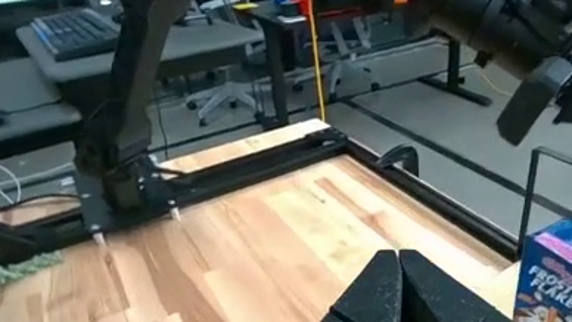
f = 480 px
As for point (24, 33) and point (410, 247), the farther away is point (24, 33).
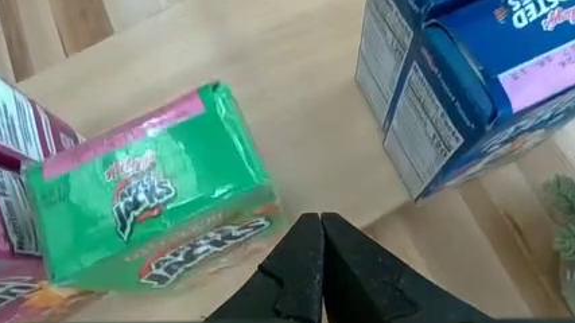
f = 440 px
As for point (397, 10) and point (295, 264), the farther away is point (397, 10).
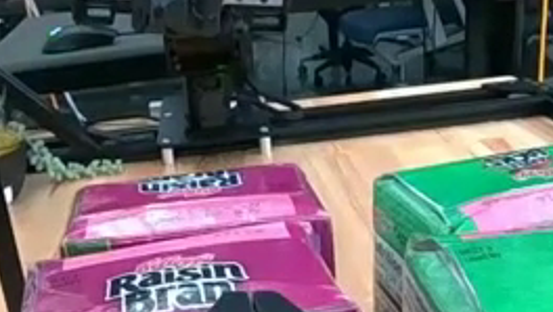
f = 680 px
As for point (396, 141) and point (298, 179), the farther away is point (396, 141).
